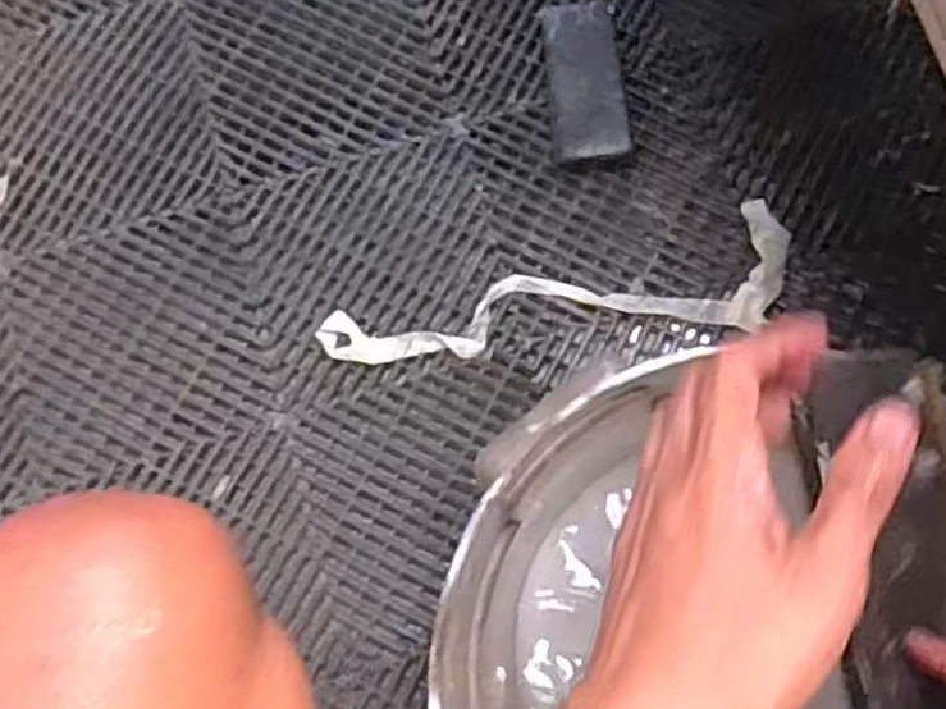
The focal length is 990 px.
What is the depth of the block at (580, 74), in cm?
84.3
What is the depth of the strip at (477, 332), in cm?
81.1
